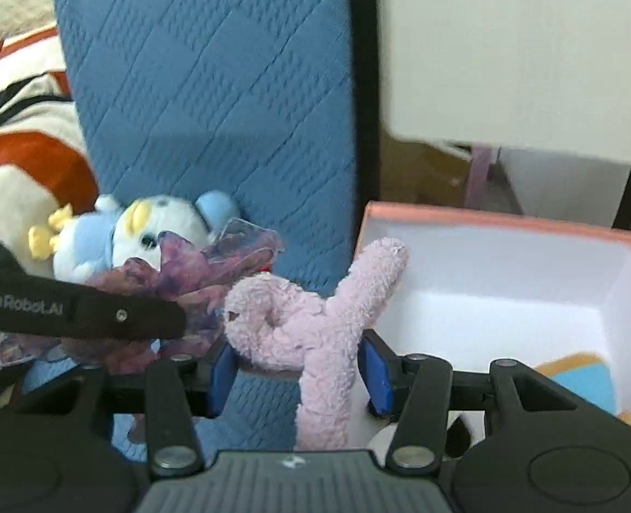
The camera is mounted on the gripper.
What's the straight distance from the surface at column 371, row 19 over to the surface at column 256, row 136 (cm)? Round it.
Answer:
17 cm
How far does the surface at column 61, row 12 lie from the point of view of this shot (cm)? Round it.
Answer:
34 cm
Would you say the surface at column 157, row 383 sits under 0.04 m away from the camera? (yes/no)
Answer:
no
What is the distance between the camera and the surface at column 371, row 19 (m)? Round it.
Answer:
0.30 m
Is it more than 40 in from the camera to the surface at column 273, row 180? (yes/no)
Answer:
no
